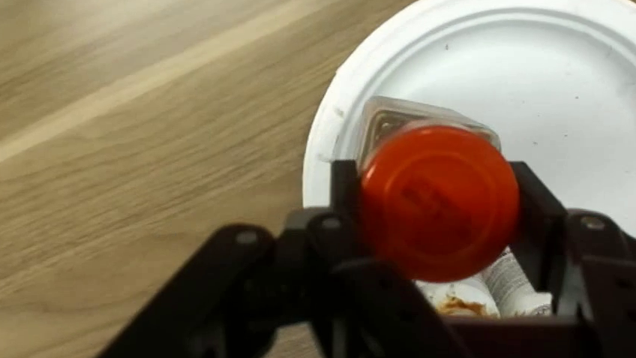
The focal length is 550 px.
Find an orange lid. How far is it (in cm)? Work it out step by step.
Pixel: (439, 185)
Opposite edges: (439, 125), (439, 281)
Span in the image = 281 - 125 = 156 px
Physical span ≈ 4.2 cm
Depth = focal length * physical span / span in the image = 550 * 4.2 / 156 = 14.8 cm
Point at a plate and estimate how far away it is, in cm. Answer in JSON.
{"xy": [532, 52], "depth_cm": 29.0}
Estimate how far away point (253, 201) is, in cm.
31.5
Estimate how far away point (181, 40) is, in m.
0.30
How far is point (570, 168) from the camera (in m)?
0.30
